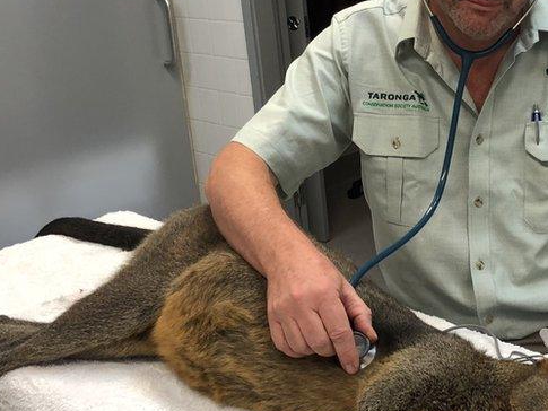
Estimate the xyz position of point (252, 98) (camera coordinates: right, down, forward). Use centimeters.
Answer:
(-10, -53, 454)

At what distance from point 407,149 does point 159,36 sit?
305 centimetres

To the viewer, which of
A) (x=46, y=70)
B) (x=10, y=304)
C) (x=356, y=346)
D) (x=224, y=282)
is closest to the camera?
(x=356, y=346)

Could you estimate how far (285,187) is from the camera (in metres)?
1.95

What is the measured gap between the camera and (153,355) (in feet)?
6.02

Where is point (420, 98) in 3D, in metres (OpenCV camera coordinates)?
(0.31, -0.23, 1.88)

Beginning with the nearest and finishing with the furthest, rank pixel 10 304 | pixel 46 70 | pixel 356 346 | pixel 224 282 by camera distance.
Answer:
pixel 356 346 → pixel 224 282 → pixel 10 304 → pixel 46 70

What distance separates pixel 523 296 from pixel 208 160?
10.9 feet

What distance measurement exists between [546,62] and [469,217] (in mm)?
356

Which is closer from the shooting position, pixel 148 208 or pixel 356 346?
pixel 356 346

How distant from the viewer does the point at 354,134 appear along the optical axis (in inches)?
76.7

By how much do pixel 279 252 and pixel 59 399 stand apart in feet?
1.61

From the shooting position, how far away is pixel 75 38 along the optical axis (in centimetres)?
435

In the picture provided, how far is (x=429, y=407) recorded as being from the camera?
4.72ft

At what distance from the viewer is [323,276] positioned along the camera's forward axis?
1.46 meters

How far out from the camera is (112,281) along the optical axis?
1.94 meters

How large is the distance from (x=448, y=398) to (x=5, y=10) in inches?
127

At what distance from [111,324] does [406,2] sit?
915 millimetres

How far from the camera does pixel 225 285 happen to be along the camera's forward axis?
1.74m

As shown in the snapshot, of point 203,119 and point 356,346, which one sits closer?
point 356,346

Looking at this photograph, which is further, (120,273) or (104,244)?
(104,244)

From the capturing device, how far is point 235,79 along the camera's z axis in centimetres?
460

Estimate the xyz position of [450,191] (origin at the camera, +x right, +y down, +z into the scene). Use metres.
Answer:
(0.37, -0.03, 1.85)
